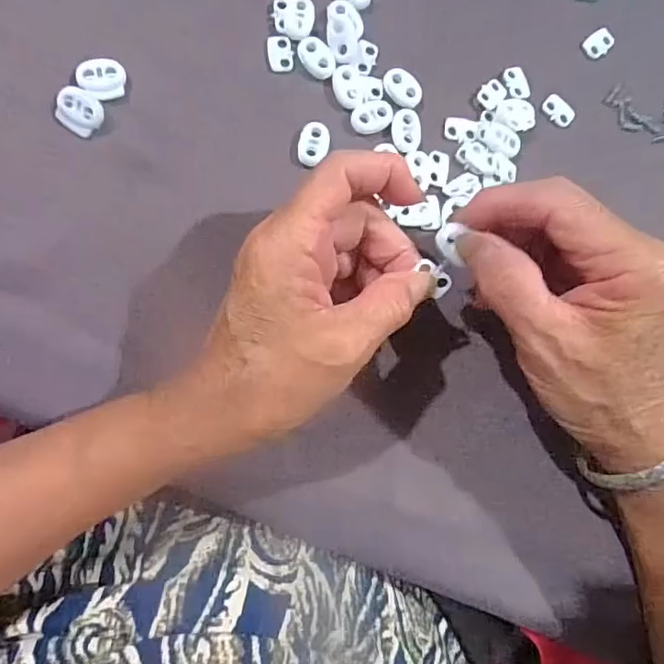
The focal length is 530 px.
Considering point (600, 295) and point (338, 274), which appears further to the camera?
point (338, 274)

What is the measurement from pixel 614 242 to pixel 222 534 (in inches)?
8.76

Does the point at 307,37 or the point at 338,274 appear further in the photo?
the point at 307,37

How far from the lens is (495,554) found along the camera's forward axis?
0.913ft

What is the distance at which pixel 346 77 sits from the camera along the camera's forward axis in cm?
27.6

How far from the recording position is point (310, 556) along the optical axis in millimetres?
275

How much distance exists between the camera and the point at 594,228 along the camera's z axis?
195 mm

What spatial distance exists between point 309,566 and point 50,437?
140 mm

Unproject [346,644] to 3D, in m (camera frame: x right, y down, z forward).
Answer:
(0.007, 0.145, 0.248)

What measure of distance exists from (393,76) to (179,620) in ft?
0.93

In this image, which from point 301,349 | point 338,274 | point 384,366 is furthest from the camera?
point 384,366

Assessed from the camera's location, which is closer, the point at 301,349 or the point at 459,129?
the point at 301,349

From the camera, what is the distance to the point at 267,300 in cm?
19.7

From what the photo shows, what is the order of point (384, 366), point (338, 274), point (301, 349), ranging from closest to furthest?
point (301, 349), point (338, 274), point (384, 366)

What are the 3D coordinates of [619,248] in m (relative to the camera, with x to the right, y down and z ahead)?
(0.104, -0.030, 0.193)

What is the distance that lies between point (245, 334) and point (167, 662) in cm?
14.3

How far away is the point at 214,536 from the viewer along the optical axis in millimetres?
269

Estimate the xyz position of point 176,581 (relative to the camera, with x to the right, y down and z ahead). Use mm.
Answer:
(-72, 115, 245)

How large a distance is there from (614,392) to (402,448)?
106 mm

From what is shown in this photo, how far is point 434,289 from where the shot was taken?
233 millimetres

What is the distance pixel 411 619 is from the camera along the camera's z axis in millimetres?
287

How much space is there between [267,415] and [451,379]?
116 millimetres

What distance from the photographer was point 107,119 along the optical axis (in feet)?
0.85
